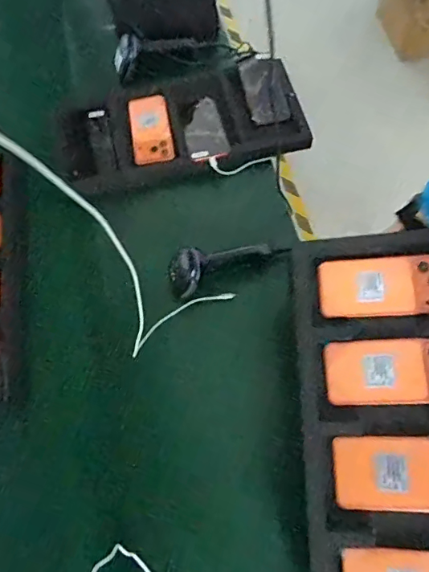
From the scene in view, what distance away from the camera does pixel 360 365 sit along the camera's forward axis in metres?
0.559

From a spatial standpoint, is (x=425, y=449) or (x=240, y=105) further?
(x=240, y=105)

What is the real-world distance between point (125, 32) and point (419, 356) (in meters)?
0.859

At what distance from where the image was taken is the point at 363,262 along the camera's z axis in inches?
23.66

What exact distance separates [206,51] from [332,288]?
62.2 centimetres

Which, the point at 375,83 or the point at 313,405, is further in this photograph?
the point at 375,83

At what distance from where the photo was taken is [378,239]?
600 millimetres

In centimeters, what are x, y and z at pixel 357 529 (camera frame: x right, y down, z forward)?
(15.5, 26.6, 49.9)

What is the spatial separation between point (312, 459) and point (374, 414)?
91mm

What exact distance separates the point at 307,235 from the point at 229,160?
81.9cm

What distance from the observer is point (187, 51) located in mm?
955

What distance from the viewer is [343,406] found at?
55.3 centimetres

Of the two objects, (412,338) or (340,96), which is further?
(340,96)

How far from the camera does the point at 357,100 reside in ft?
7.667

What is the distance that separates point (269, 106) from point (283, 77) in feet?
0.246

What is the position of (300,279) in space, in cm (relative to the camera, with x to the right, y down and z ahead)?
(11.7, -0.8, 62.2)

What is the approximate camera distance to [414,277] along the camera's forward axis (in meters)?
0.573

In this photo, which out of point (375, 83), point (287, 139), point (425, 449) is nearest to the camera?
point (425, 449)

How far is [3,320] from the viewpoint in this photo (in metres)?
0.750

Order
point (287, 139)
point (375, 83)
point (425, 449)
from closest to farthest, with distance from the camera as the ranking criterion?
point (425, 449) → point (287, 139) → point (375, 83)

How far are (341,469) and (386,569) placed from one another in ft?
0.343

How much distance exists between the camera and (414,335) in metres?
0.560

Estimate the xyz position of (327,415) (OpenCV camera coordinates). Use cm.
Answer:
(13.6, 15.6, 55.2)
